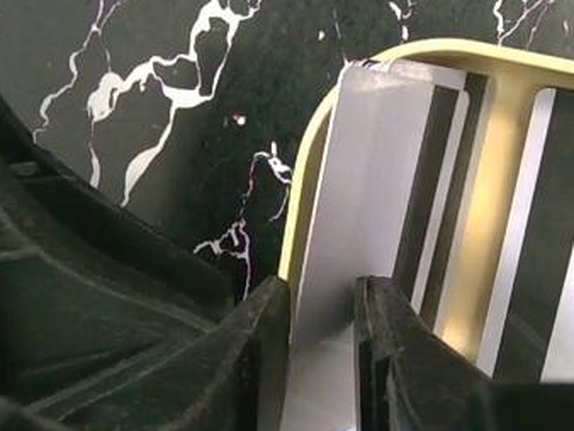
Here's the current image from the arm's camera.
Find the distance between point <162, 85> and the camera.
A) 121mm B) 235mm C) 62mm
B
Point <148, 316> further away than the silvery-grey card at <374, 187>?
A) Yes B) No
A
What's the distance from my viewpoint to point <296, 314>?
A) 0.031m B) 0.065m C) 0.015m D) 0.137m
D
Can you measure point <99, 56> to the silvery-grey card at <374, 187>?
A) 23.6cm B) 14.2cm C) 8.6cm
B
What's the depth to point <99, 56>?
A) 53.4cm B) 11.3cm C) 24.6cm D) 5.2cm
C
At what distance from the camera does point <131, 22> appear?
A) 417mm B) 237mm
B
